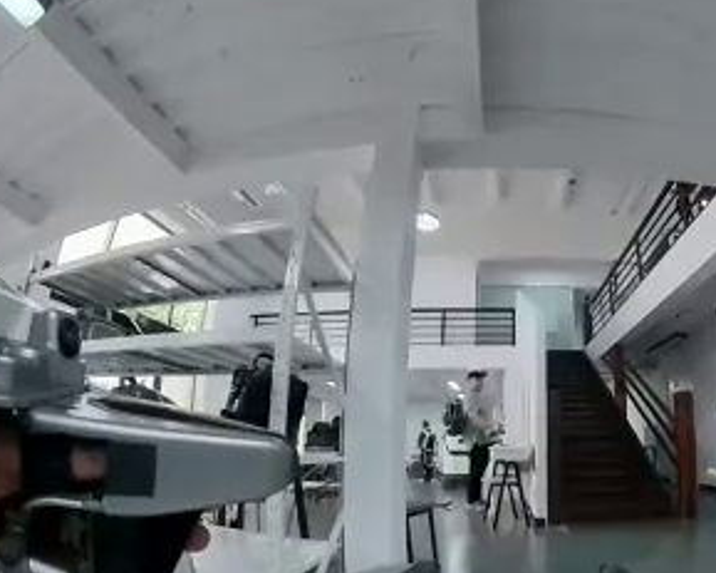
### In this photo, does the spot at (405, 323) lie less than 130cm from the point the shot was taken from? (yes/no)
no

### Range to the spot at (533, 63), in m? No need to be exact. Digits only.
1.74

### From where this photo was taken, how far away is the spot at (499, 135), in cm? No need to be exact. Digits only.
202

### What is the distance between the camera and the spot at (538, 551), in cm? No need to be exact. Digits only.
202

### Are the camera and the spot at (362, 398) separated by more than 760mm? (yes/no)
yes

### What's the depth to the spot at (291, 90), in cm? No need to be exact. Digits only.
227

